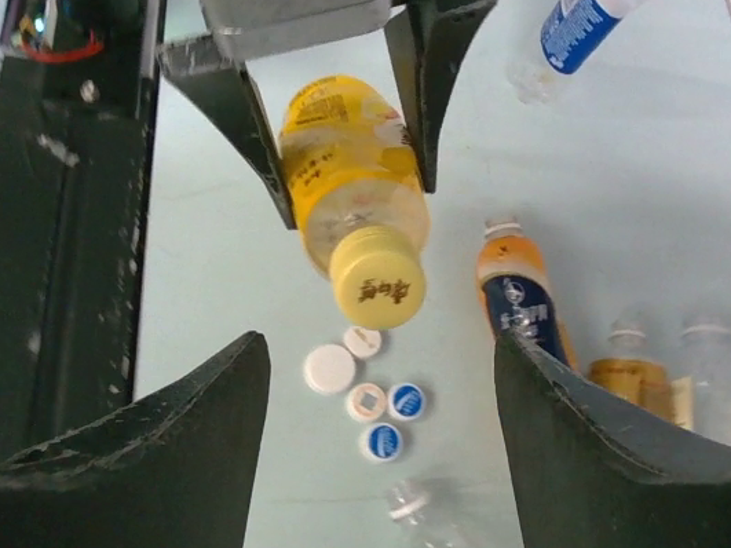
**Question:** After rotating the photo 90 degrees counterclockwise, is the orange-yellow bottle at (512, 281) higher or lower than the yellow bottle at (346, 153)?
**Answer:** higher

**Question:** Reading the image from its right edge, does the orange-yellow bottle at (512, 281) come later than the yellow bottle at (346, 153)?
**Answer:** no

